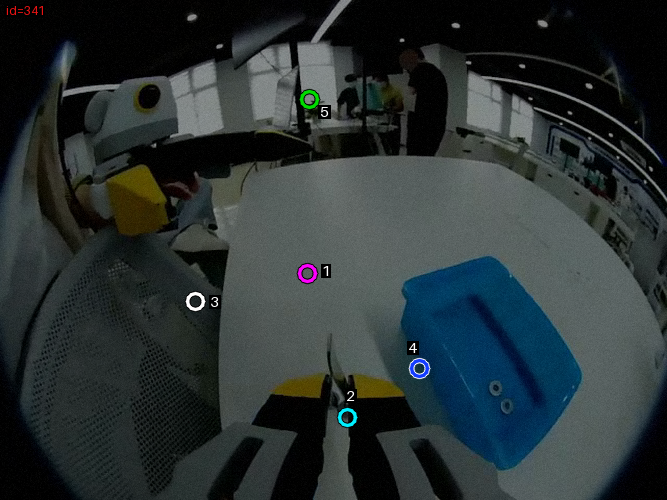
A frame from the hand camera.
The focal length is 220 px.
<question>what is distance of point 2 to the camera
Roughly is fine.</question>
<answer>Maybe 14cm.</answer>
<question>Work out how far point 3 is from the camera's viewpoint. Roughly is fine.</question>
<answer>Maybe 20cm.</answer>
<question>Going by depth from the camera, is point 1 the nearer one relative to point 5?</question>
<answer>Yes</answer>
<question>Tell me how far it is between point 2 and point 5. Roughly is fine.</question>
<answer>Estimated: 446cm.</answer>
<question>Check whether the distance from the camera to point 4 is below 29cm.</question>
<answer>Yes</answer>
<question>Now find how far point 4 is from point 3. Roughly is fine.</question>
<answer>approx 23cm</answer>
